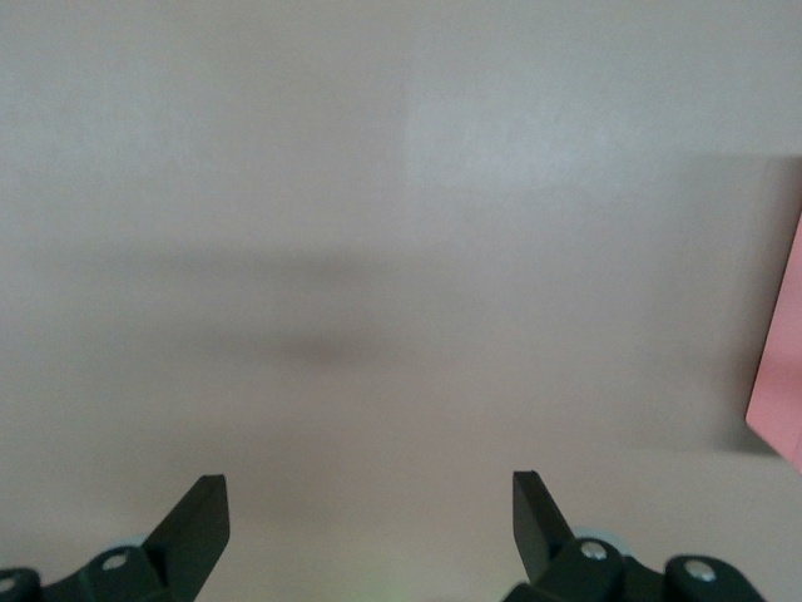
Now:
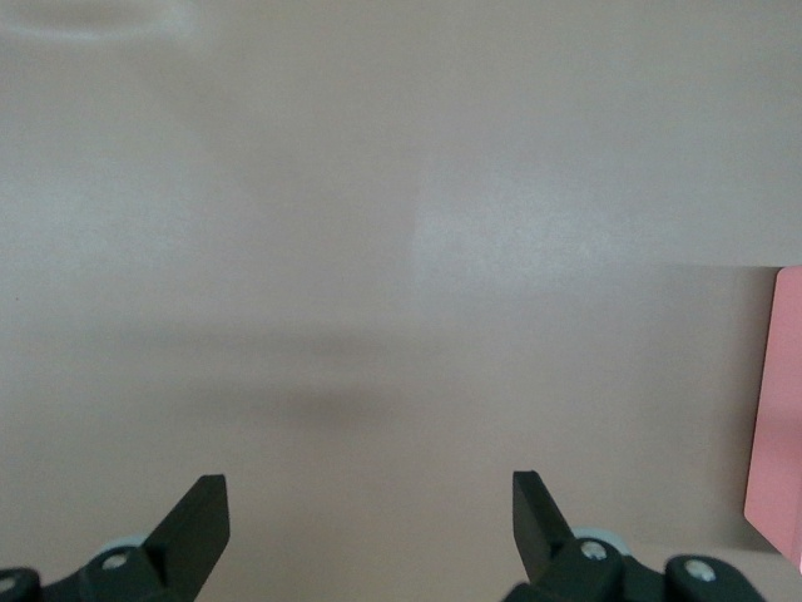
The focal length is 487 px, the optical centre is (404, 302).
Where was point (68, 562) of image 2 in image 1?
[61, 470]
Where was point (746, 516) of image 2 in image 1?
[747, 421]
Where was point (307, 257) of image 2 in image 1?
[287, 148]
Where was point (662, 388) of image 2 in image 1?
[674, 290]
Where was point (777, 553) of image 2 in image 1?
[777, 456]
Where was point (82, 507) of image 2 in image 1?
[67, 418]
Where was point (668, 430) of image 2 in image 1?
[677, 335]
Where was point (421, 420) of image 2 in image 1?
[416, 326]
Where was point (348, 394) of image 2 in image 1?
[338, 299]
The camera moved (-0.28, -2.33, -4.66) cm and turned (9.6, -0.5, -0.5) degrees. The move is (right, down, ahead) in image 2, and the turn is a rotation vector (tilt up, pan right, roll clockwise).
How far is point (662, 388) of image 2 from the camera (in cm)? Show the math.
In image 1: (674, 290)
Lens distortion: small
Corrected for the turn = (674, 290) rotated by (-9.6, 0.5, 0.5) degrees = (682, 375)
Parallax in x = 682 - 662 = 20 px
Pixels from centre = 682 - 404 = 278 px
Depth = (focal length * move right - pixels from centre * move ahead) / parallax = (487 * (-0.28) - 278 * (-4.66)) / 20 = (-136.36 - (-1295.48)) / 20 = 1159.12 / 20 = 58.0 cm
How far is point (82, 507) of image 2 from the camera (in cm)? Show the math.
In image 1: (67, 418)
Lens distortion: small
Corrected for the turn = (67, 418) rotated by (-9.6, 0.5, 0.5) degrees = (53, 504)
Parallax in x = 53 - 82 = -29 px
Pixels from centre = 53 - 404 = -351 px
Depth = (focal length * move right - pixels from centre * move ahead) / parallax = (487 * (-0.28) - (-351) * (-4.66)) / (-29) = (-136.36 - 1635.66) / (-29) = -1772.02 / (-29) = 61.1 cm
